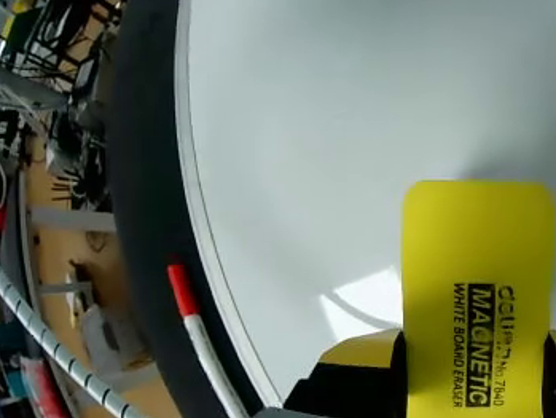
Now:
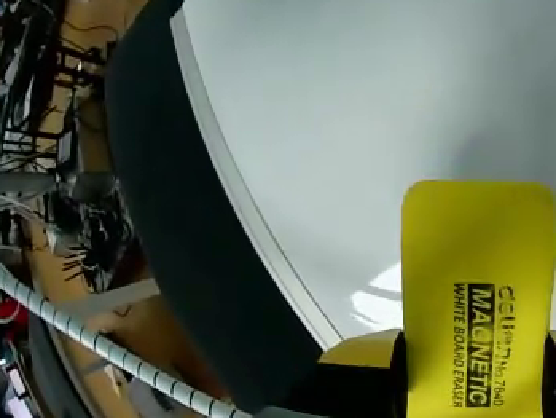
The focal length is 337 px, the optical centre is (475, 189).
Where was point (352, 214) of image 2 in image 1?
[244, 98]
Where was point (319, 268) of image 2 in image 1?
[208, 141]
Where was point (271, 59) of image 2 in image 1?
out of view
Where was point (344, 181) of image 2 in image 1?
[248, 71]
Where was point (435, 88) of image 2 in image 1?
[334, 7]
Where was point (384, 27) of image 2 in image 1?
out of view
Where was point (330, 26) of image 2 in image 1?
out of view
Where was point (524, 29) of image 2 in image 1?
out of view
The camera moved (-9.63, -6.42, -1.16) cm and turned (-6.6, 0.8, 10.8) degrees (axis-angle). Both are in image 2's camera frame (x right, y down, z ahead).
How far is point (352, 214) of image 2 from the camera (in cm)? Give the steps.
In image 1: (244, 98)
Lens distortion: too large to triangulate
Depth by eye: about 18.1 cm
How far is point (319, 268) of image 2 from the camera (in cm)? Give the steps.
In image 1: (208, 141)
Lens distortion: too large to triangulate
Depth by eye: about 18.0 cm
